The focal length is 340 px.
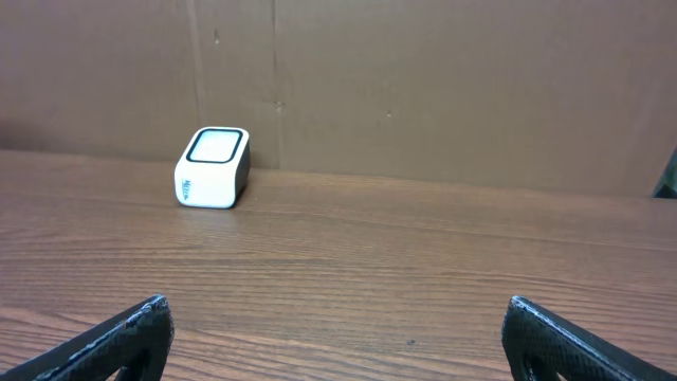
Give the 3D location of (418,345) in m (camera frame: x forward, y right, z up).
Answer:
(0.303, 0.073, -0.139)

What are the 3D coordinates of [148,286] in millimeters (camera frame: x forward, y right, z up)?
(357, -196, -102)

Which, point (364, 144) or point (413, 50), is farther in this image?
point (364, 144)

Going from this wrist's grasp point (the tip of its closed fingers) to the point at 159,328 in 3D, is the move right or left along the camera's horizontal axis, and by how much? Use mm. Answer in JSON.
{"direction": "left", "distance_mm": 46}

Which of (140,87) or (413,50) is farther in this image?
(140,87)

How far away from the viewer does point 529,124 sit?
566 mm

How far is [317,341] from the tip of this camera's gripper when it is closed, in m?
0.23

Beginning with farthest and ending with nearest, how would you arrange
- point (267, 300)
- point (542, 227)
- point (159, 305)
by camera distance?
point (542, 227), point (267, 300), point (159, 305)

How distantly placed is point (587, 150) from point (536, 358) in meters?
0.63

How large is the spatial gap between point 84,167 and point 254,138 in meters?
0.32

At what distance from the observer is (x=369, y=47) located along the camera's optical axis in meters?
0.55

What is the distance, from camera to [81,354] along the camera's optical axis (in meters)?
0.06

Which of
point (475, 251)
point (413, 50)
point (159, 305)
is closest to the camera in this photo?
point (159, 305)

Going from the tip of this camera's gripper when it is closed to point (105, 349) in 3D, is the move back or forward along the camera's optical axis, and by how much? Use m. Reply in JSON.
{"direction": "back", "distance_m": 0.026}

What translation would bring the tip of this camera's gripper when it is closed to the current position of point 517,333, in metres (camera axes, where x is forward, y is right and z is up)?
(-0.007, 0.047, -0.002)

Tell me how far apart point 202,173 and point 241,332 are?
10.15 inches

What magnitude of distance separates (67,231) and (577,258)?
25.71 inches

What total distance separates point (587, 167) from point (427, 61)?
33.4 cm

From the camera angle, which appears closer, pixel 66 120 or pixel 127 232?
pixel 127 232

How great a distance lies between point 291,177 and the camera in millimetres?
619

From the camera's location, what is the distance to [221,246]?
425mm

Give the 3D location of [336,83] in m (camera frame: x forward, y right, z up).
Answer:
(0.575, 0.002, 0.178)

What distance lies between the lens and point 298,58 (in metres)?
0.56

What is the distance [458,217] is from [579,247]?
0.16 m

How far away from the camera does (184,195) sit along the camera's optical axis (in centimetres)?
50.0

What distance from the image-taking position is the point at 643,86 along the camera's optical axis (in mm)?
523

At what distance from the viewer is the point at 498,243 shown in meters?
0.45
